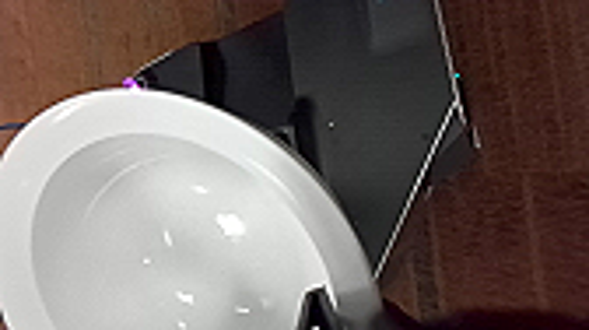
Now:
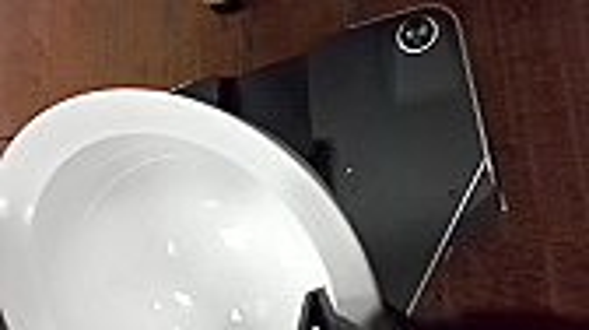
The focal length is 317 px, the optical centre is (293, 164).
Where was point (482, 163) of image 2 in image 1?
[454, 102]
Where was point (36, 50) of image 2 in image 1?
[15, 31]
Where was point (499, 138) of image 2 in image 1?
[477, 78]
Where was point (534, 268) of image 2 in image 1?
[514, 199]
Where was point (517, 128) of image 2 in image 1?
[497, 66]
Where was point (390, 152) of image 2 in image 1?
[368, 103]
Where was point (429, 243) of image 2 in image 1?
[404, 187]
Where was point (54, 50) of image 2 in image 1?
[33, 29]
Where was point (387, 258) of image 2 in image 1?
[369, 200]
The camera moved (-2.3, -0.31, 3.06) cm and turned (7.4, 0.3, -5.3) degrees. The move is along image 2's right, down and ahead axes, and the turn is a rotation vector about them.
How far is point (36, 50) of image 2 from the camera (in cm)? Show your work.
Match in image 1: (15, 31)
Lens distortion: small
Corrected for the turn = (15, 31) rotated by (-7.4, -0.3, 5.3) degrees = (37, 53)
Parallax in y = 53 - 50 = 3 px, too small to triangulate
Estimated depth ≈ 142.7 cm
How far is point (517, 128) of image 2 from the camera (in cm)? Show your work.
Match in image 1: (497, 66)
Lens distortion: small
Corrected for the turn = (497, 66) rotated by (-7.4, -0.3, 5.3) degrees = (495, 128)
Parallax in x = 495 - 517 = -22 px
Pixels from centre = 495 - 293 = 202 px
Depth = (focal length · move right - pixels from centre · move ahead) / parallax = (317 · (-2.3) - 202 · 3.06) / (-22) = (-729.1 - 618.12) / (-22) = -1347.22 / (-22) = 61.2 cm
